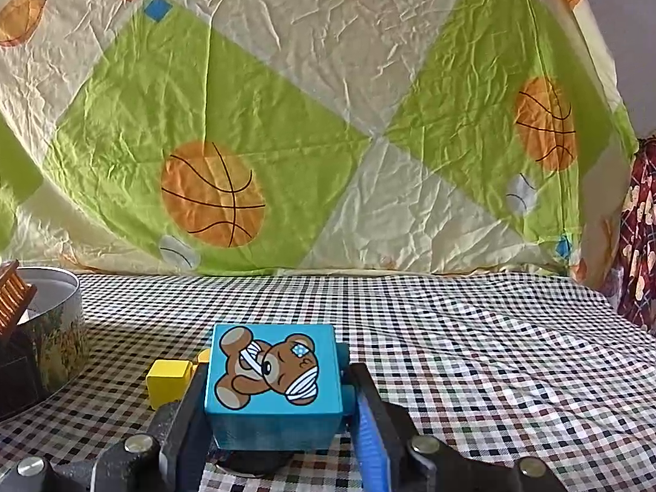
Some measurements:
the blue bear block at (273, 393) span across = 3.7 cm.
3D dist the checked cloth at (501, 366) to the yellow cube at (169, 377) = 27.3 cm.
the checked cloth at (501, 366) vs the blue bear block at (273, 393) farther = The checked cloth.
